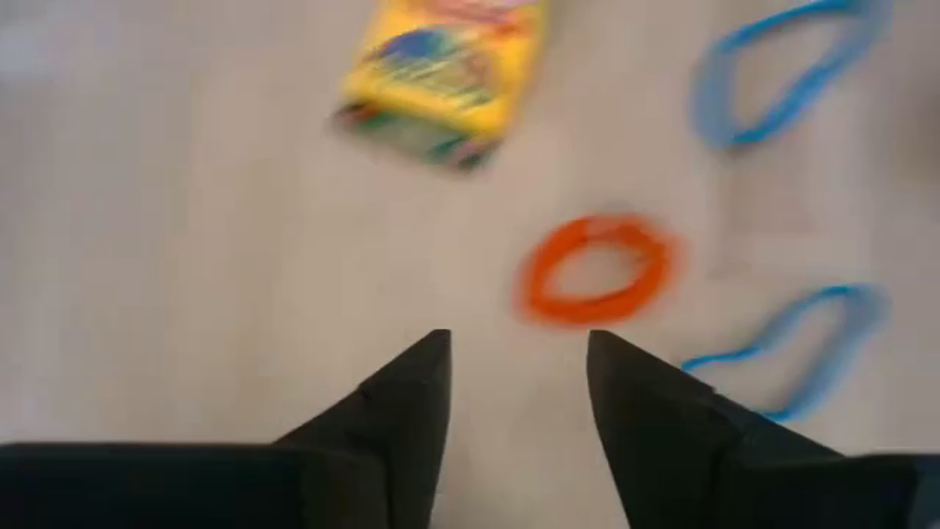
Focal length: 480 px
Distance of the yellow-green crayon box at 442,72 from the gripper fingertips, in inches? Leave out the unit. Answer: 5.4
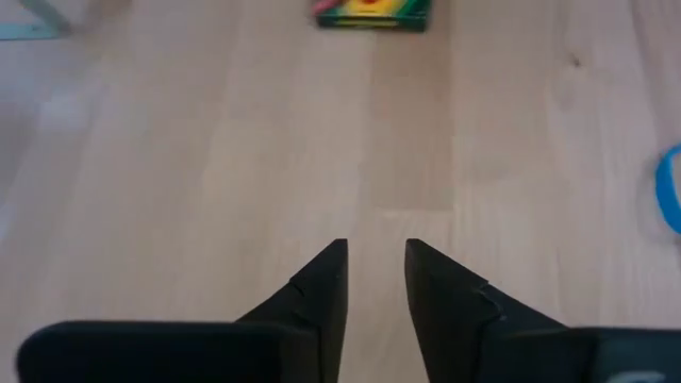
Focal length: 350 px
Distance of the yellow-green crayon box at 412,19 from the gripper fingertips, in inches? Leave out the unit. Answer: 6.4
